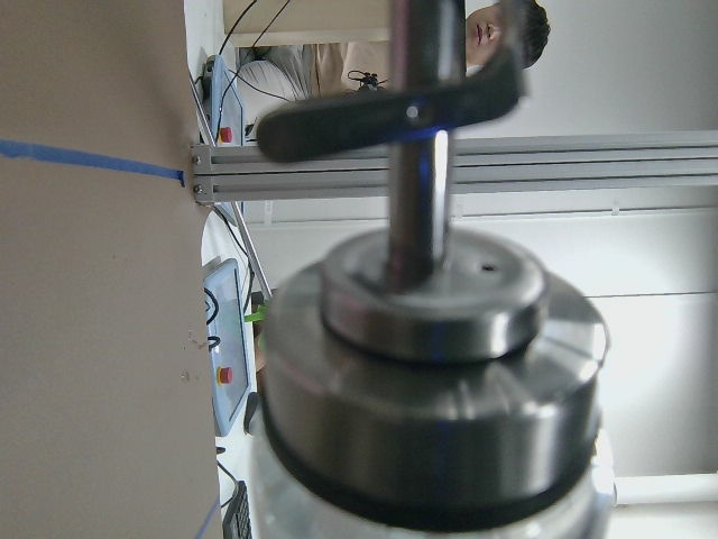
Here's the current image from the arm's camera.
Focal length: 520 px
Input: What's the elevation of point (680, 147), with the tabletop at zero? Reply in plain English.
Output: Point (680, 147) is 548 millimeters above the tabletop.
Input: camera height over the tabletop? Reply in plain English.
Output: The lens's height over the tabletop is 202 millimeters.
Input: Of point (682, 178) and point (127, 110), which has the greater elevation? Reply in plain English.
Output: The one that's higher is point (682, 178).
